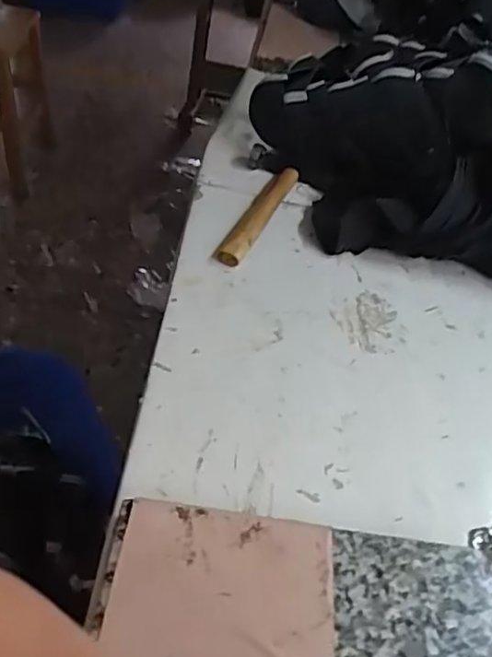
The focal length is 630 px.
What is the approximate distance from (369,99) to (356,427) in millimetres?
511

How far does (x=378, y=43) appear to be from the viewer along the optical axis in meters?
0.999

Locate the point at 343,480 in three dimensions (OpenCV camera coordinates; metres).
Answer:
(0.082, 0.128, 0.536)

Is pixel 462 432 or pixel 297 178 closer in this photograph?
pixel 462 432

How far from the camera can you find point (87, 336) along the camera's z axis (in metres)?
1.557

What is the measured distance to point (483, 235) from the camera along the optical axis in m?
0.724

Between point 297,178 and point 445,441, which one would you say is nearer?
point 445,441

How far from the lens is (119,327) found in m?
1.600

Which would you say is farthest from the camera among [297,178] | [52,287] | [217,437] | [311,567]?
[52,287]

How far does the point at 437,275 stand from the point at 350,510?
13.99 inches

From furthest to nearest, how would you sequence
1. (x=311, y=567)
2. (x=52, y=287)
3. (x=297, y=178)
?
(x=52, y=287) → (x=297, y=178) → (x=311, y=567)

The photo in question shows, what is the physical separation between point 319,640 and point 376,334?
13.07 inches

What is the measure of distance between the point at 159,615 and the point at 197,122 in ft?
7.434

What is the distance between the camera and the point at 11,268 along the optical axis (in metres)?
1.625

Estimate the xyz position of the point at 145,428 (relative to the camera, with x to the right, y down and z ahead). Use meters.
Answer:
(-0.085, 0.085, 0.538)

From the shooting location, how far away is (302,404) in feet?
1.928

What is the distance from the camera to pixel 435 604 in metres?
0.445

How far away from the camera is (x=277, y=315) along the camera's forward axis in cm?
66.9

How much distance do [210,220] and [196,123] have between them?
1786 millimetres

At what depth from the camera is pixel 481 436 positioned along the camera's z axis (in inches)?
23.33

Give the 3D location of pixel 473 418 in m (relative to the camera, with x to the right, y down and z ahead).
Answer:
(0.219, 0.087, 0.608)

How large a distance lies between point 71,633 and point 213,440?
0.776 ft

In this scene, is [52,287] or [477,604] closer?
[477,604]
